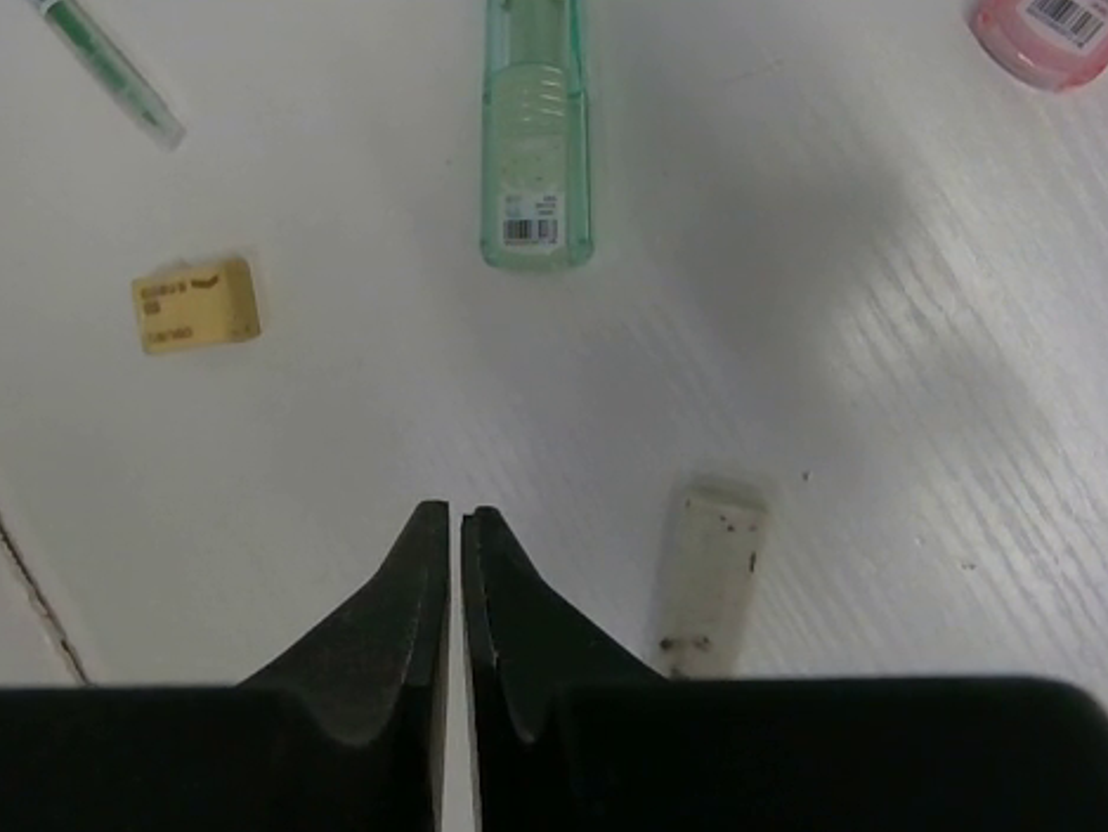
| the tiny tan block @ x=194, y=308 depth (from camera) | 26 cm |
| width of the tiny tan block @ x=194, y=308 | 2 cm |
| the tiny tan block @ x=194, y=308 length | 3 cm |
